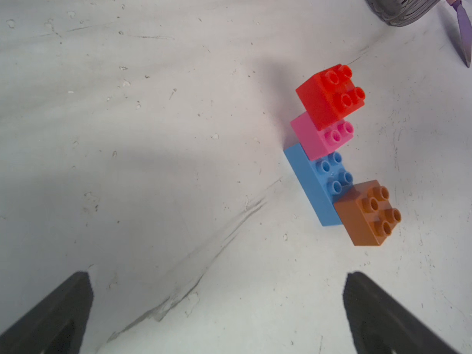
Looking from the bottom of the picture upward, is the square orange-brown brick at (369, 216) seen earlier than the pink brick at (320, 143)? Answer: Yes
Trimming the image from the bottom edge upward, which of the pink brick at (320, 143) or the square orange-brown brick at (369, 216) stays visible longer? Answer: The pink brick
